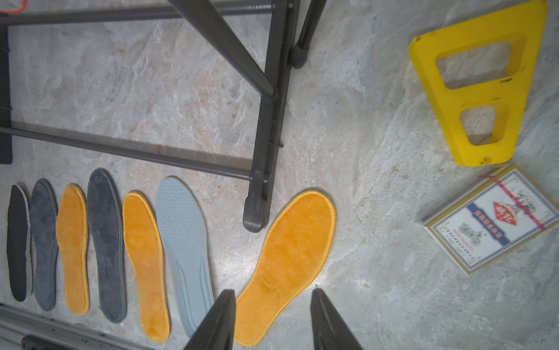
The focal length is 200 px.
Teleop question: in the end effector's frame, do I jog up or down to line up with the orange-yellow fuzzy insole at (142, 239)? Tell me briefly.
Shift down.
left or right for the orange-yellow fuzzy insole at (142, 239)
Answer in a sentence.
Relative to the gripper, the orange-yellow fuzzy insole at (142, 239) is on the left.
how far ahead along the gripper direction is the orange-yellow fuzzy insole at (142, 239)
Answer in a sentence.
The along-axis distance from the fingertips to the orange-yellow fuzzy insole at (142, 239) works out to 19.2cm.
